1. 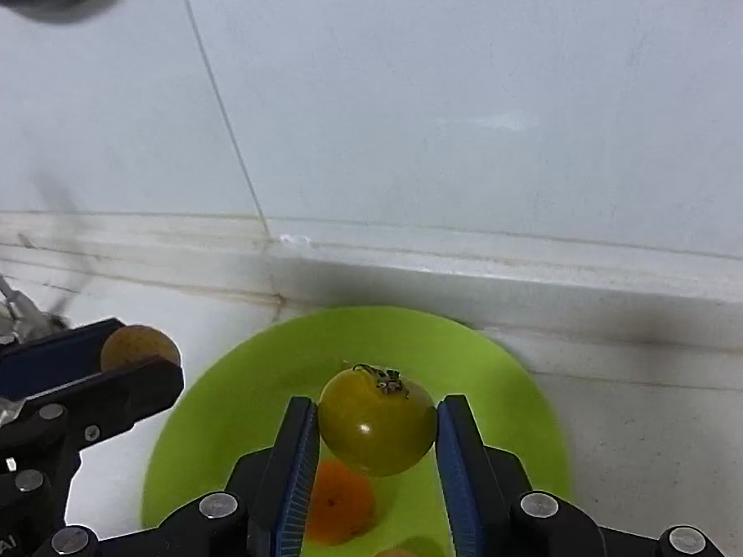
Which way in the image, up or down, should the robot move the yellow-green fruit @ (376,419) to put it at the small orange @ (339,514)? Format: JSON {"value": "down"}
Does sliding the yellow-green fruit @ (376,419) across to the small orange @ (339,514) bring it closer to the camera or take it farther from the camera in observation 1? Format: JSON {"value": "farther"}
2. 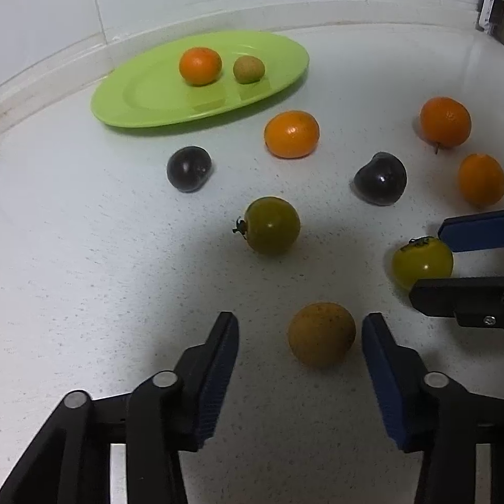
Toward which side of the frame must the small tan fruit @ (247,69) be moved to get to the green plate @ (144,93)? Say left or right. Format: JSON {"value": "left"}
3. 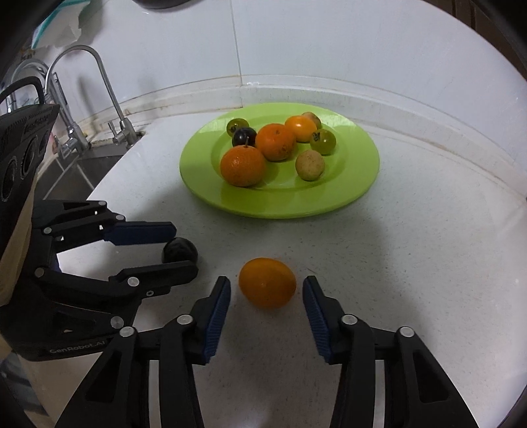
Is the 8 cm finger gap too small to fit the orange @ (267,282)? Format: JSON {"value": false}
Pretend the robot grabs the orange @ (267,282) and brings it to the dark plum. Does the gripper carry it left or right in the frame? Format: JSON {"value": "left"}
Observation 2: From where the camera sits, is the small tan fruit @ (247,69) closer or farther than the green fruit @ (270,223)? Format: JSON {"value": "farther"}
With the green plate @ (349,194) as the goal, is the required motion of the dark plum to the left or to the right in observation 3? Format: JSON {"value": "right"}
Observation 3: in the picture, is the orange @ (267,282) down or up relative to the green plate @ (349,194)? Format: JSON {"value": "down"}
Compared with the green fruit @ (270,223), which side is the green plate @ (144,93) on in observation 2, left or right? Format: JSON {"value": "left"}
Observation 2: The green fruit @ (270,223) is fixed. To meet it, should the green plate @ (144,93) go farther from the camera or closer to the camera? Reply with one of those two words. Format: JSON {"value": "closer"}
